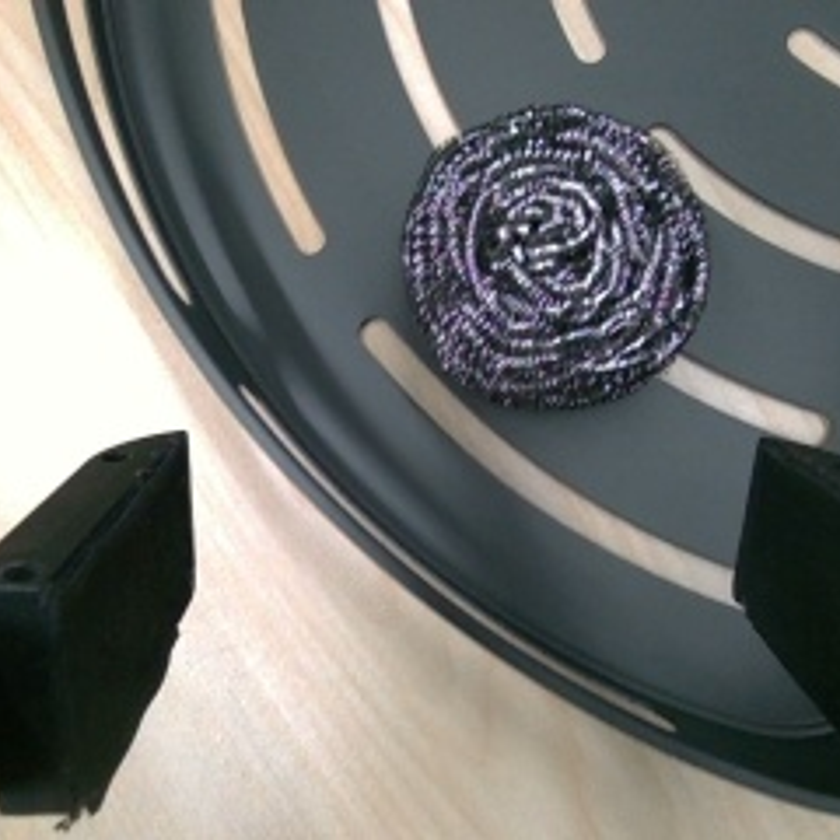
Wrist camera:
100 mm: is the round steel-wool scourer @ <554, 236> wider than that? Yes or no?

No.

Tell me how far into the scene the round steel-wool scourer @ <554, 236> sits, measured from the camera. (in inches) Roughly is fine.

6 in.

